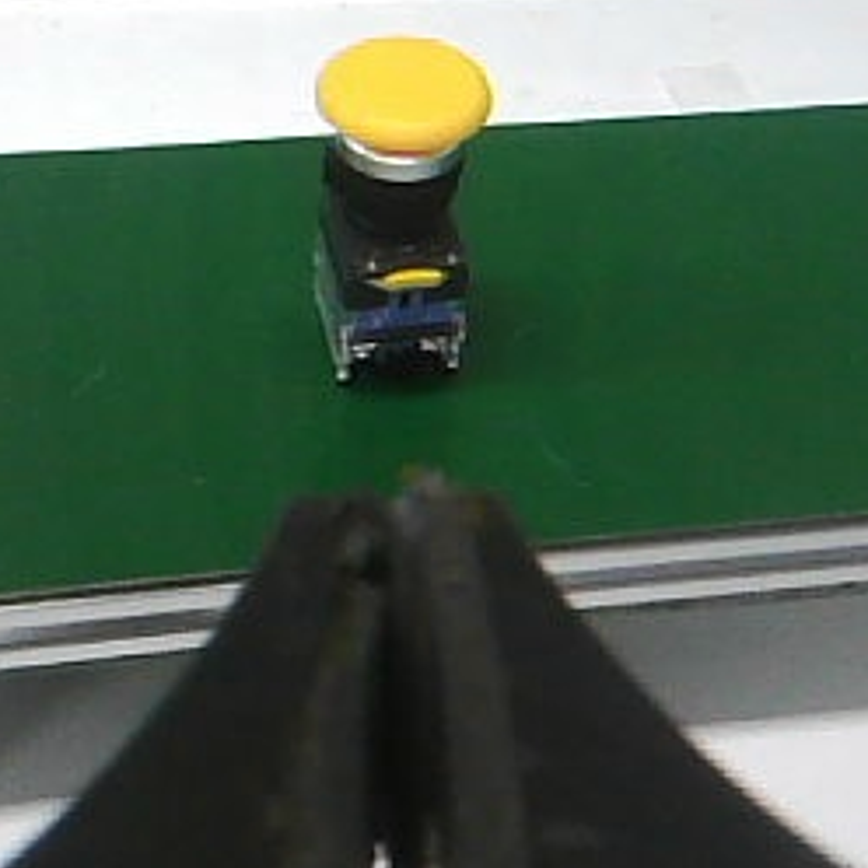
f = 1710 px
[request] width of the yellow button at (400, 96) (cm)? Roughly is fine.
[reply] 4 centimetres
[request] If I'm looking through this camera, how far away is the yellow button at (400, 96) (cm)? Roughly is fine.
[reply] 37 centimetres
